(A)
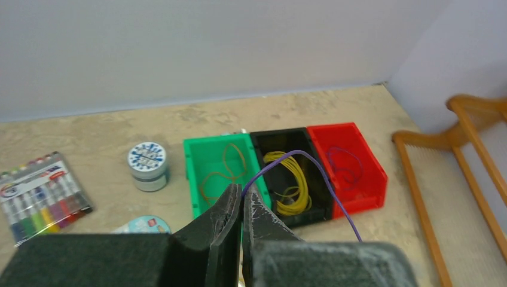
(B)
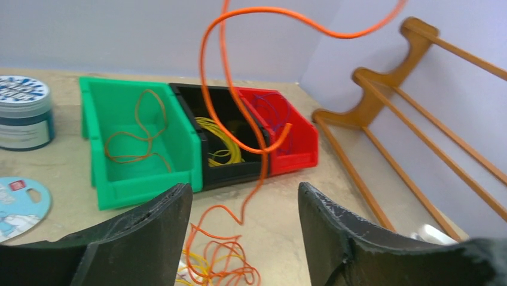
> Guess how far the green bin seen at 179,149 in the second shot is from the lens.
14.3in
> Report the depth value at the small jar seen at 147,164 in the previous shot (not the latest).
16.3in
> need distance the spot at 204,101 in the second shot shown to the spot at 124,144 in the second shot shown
6.1in
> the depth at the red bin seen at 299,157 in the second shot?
18.1in
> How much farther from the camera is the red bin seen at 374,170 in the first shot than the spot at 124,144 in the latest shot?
5.2in
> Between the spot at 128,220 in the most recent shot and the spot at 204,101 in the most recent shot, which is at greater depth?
The spot at 204,101 in the most recent shot
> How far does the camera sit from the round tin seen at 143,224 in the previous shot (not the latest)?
16.6in
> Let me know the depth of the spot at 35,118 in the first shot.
19.6in
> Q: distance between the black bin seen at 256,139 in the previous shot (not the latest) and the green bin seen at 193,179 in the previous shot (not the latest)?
5.7in
